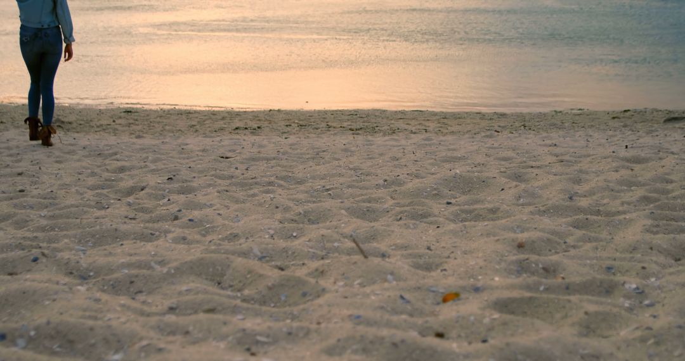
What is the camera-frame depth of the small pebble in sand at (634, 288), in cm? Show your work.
Edges: (623, 285), (644, 291)
Physical size across the line of sight ≈ 10.2 cm
Size in the image = √((644 - 623)² + (291 - 285)²) = 22 px
Focal length ≈ 610 px
Depth = focal length · physical size / size in the image = 610 · 10.2 / 22 = 282.8 cm
